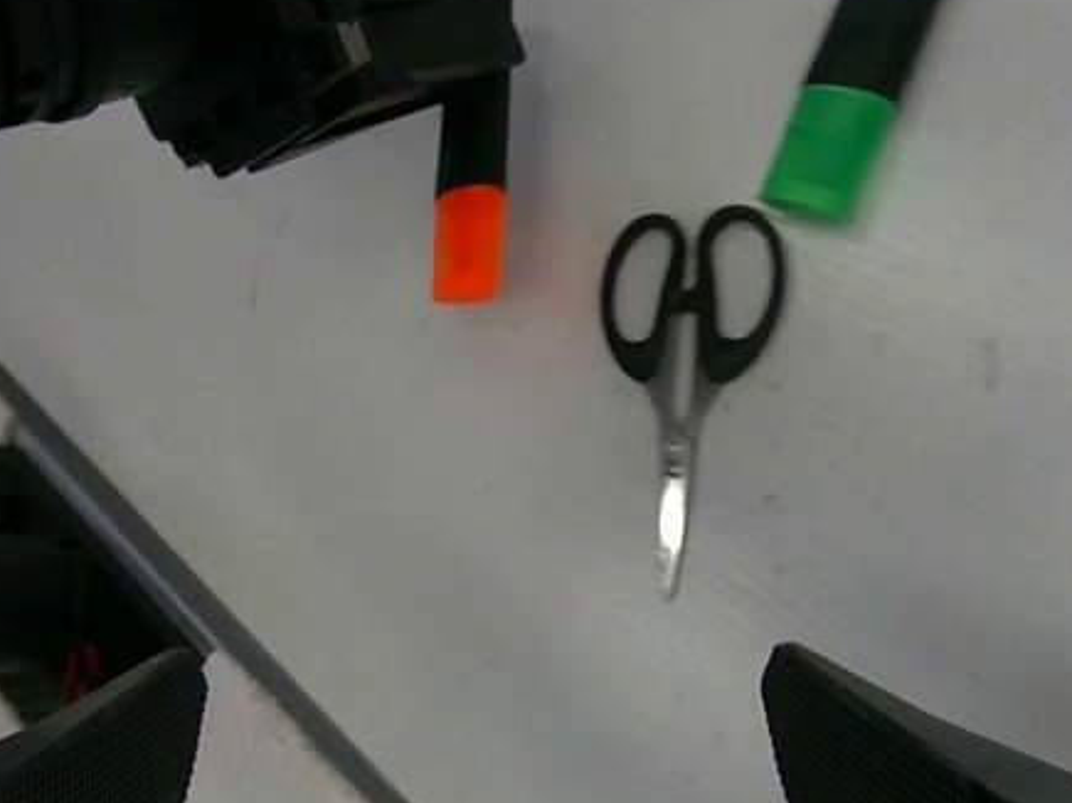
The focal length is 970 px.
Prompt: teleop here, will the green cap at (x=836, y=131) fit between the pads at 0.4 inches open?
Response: no

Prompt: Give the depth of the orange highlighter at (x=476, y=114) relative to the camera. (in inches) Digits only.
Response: 11.6

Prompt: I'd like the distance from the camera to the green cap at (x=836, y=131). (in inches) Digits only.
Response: 10.1

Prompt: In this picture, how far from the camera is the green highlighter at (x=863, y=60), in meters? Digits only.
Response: 0.253

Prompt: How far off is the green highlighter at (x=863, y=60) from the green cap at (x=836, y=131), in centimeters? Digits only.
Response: 1.9

